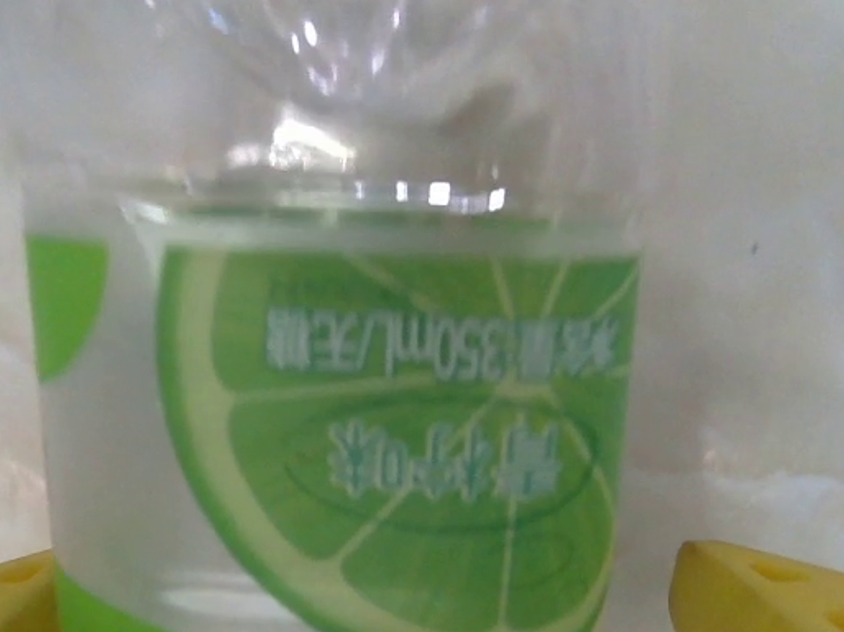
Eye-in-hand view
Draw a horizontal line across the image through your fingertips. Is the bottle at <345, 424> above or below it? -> In the image, the bottle at <345, 424> is above the fingertips.
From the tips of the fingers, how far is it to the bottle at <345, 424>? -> 4.7 centimeters in a straight line.
